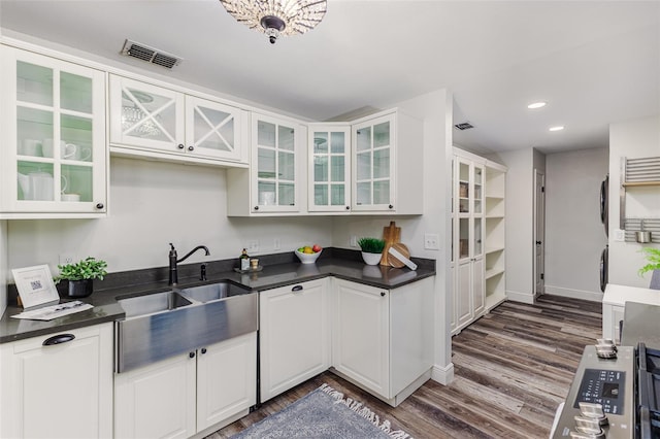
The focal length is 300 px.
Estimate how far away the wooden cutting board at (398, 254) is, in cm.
269.1
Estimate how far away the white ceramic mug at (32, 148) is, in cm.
150.4
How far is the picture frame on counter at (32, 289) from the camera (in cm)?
161.2
